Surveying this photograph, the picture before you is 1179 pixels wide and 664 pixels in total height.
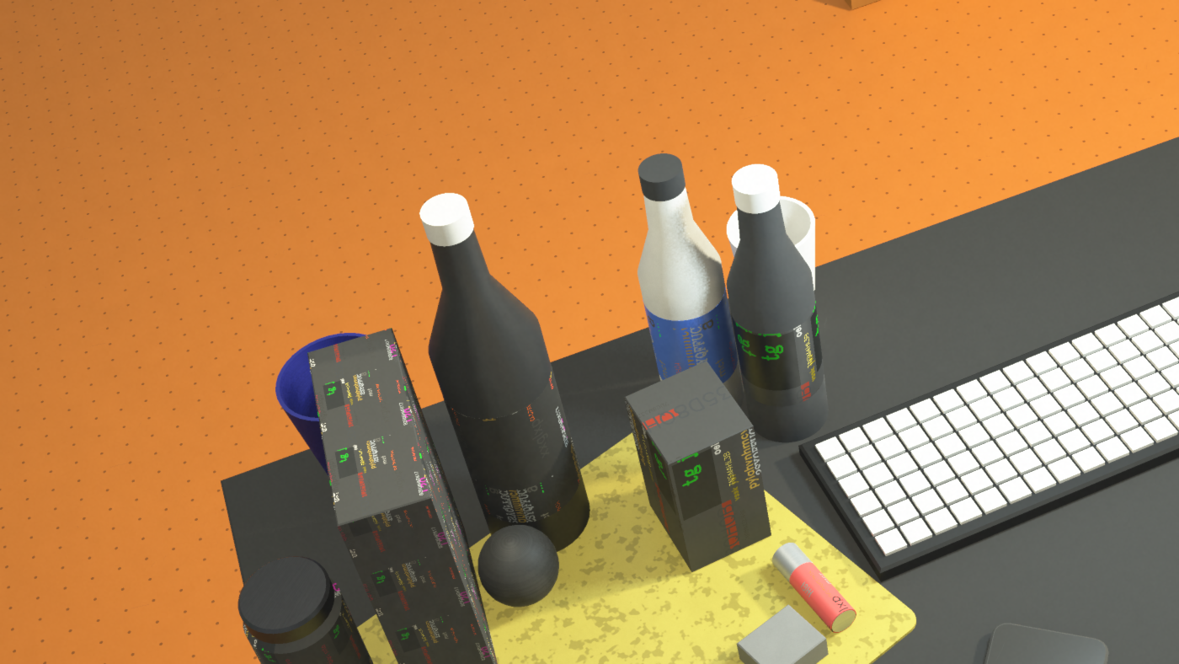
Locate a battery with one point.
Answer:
[813, 587]

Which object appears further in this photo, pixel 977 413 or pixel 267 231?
pixel 267 231

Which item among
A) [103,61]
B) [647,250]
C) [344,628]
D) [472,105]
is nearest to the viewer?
[344,628]

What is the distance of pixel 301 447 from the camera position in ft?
7.363

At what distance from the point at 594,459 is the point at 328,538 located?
0.207 m

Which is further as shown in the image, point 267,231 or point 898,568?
point 267,231

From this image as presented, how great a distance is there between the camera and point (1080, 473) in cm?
121.5

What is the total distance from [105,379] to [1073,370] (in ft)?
4.961

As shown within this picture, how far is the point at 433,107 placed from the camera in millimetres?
2708

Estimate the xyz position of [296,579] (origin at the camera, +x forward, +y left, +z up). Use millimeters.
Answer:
(1127, 188, -159)

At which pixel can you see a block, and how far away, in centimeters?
[783,641], 115.1 centimeters

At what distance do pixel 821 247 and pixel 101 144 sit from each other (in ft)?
3.912

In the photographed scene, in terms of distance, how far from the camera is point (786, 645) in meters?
1.149

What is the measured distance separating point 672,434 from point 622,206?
1.324 m

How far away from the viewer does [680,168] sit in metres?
1.178

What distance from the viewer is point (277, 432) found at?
7.447 ft

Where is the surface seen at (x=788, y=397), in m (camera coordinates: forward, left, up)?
(1.265, -0.143, -0.047)

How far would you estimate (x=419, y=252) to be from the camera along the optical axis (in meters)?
2.472

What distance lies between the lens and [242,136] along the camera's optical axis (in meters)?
2.743
